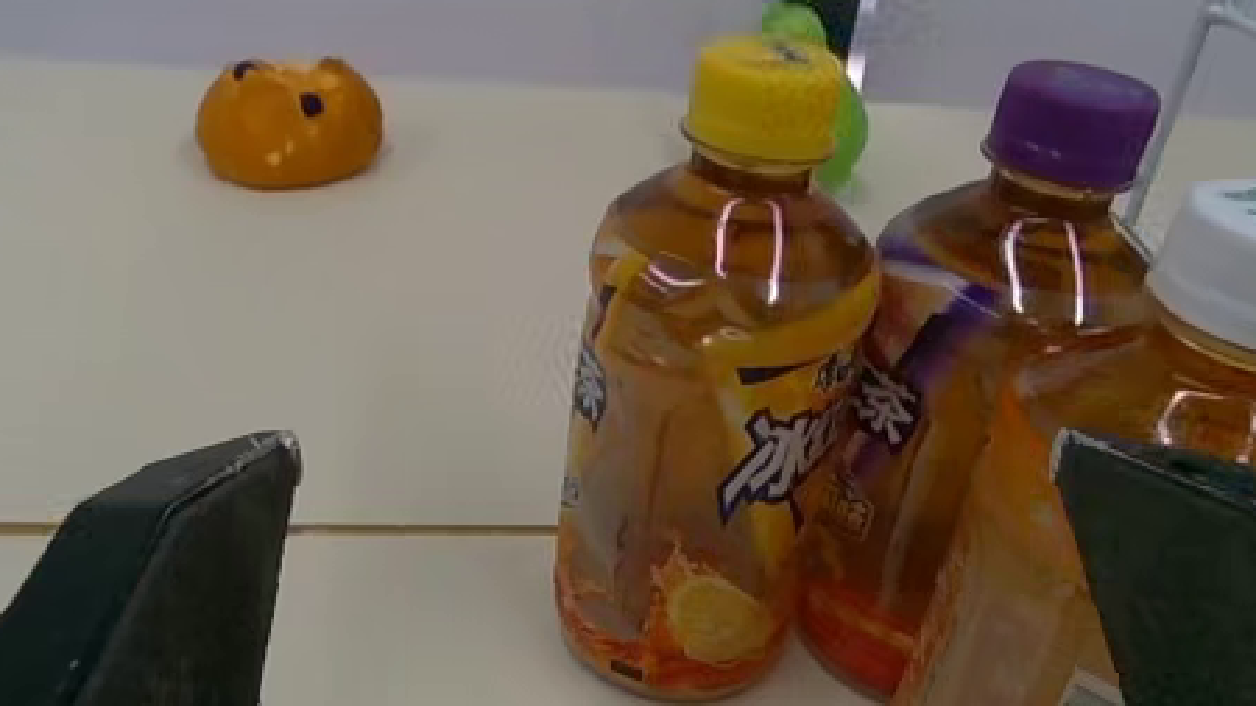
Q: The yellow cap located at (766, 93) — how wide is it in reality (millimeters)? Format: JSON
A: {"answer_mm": 27}
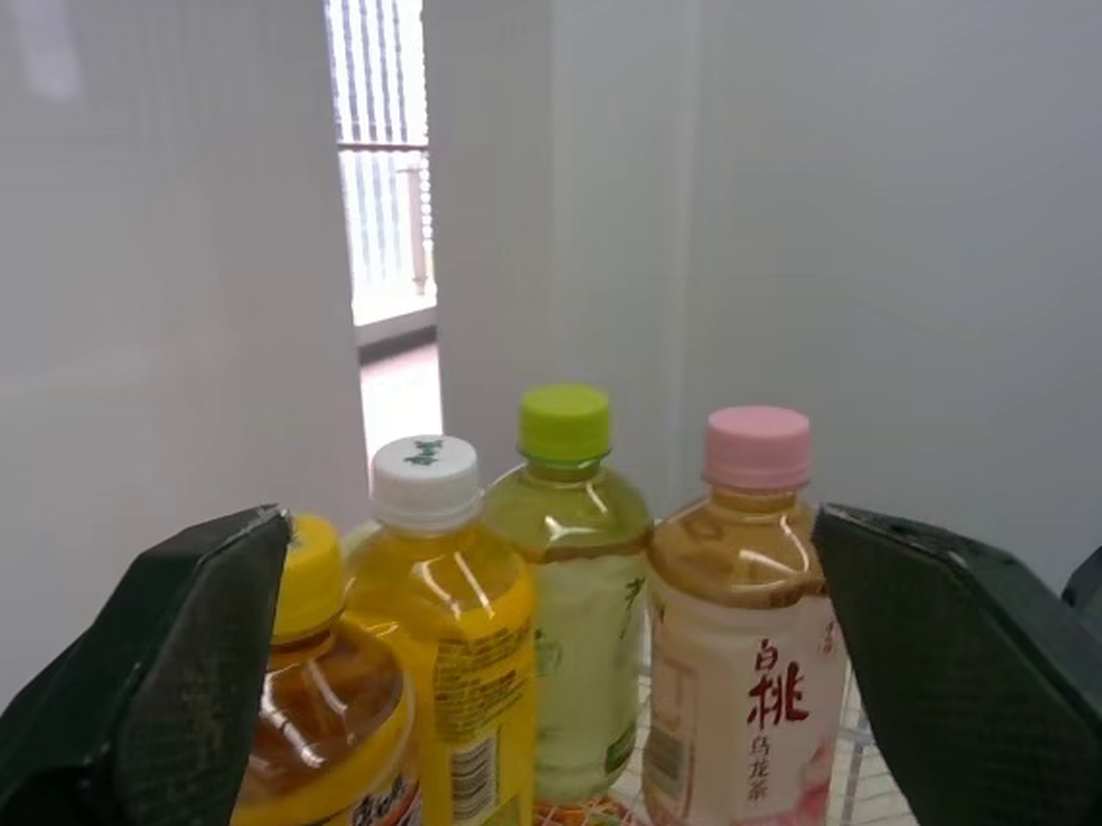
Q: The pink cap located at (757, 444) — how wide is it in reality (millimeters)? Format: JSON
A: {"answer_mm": 30}
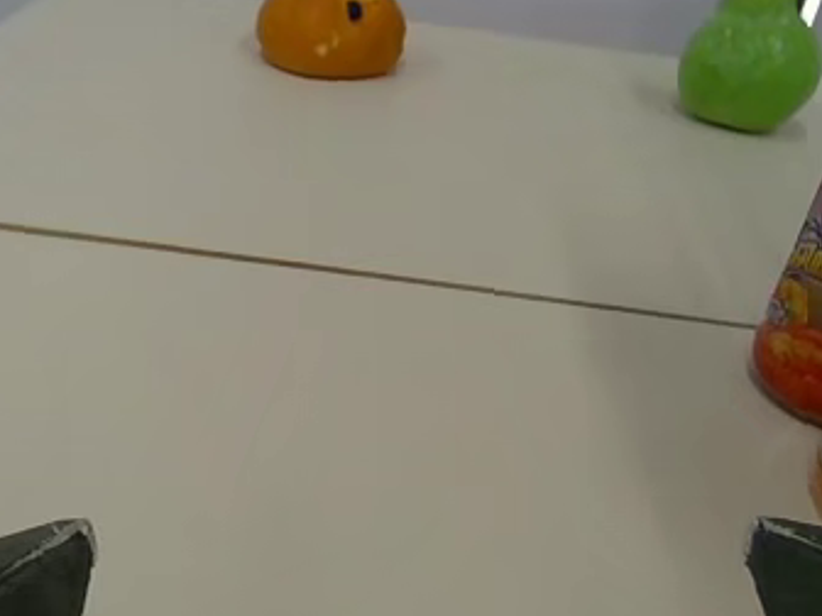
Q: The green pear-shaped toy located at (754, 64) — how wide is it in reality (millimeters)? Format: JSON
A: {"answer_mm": 69}
